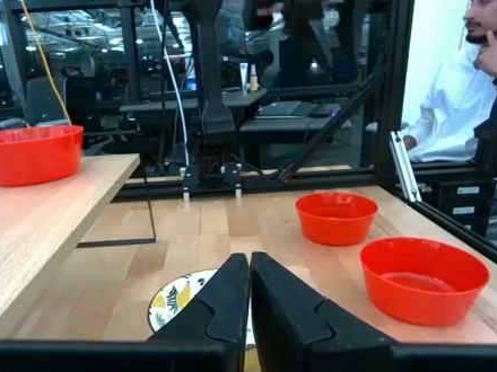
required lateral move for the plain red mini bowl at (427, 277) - Right
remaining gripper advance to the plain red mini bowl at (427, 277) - 27.6 cm
